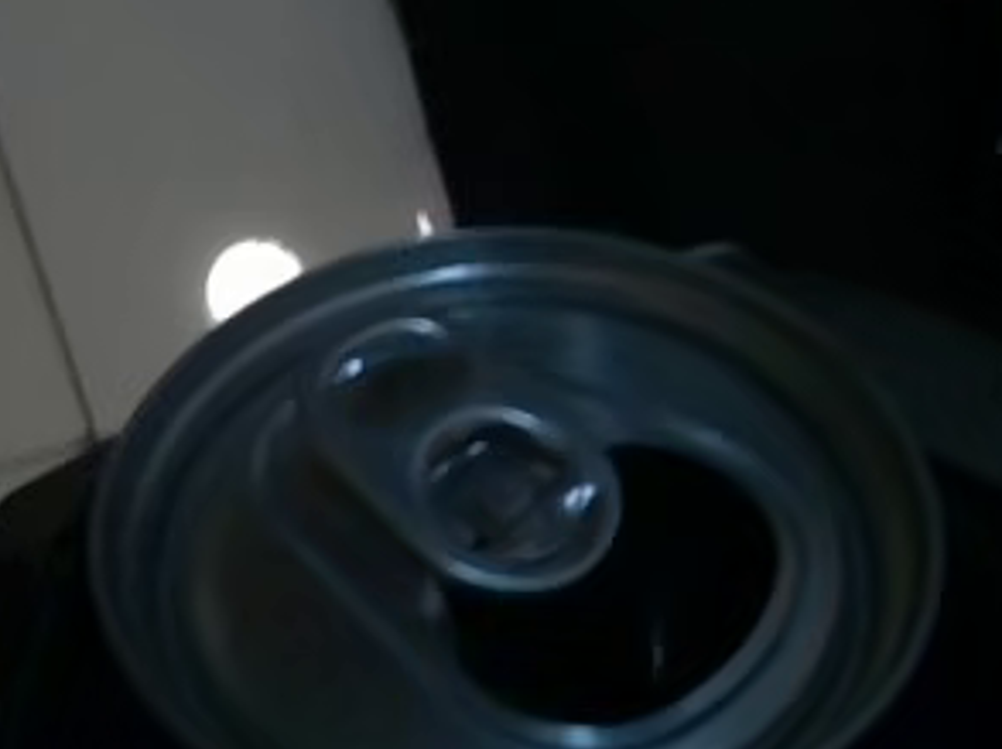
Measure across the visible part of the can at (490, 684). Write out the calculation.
Real size ≈ 4.1 cm
Endpoints: (132, 687), (919, 681)
Size in the image = sqrt((919 - 132)^2 + (687 - 681)^2) = 787 px
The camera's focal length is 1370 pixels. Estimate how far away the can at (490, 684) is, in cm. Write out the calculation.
Depth = focal length * real size / size in the image = 1370 * 4.1 / 787 = 7.1 cm
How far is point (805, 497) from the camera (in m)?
0.080
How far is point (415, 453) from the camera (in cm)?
8.0
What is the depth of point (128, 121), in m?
0.323
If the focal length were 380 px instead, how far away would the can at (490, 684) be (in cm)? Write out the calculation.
Depth = focal length * real size / size in the image = 380 * 4.1 / 787 = 2.0 cm
